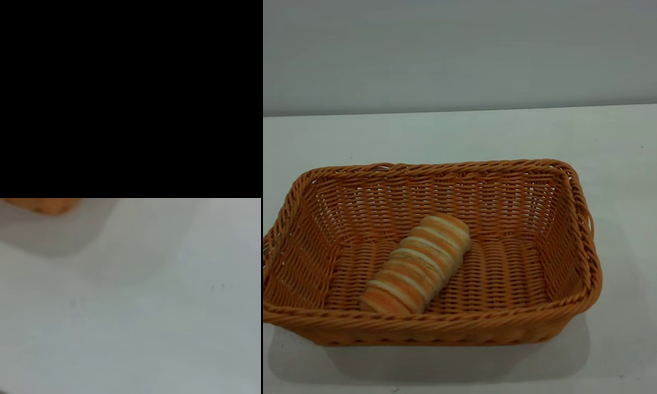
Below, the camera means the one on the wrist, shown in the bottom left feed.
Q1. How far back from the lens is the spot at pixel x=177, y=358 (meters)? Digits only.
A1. 0.431

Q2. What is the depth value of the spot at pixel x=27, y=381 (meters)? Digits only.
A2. 0.421

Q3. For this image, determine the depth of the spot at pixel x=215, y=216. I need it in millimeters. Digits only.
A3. 482

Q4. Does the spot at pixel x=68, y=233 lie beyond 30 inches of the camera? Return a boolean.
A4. False

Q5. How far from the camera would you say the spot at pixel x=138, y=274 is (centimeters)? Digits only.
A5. 45.9

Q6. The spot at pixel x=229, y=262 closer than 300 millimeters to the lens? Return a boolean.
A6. False

